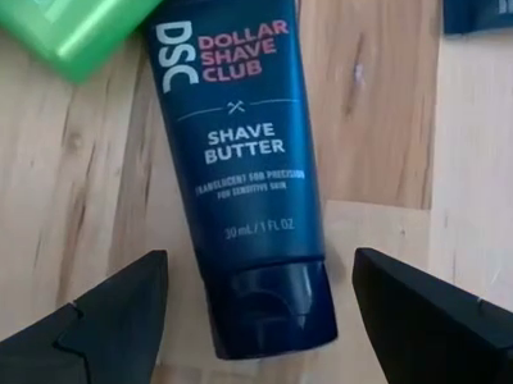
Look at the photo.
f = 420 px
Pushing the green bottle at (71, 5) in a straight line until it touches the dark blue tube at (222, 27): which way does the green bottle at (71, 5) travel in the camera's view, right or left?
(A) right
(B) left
(A) right
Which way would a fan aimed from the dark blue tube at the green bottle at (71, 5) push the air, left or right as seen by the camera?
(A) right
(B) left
(B) left
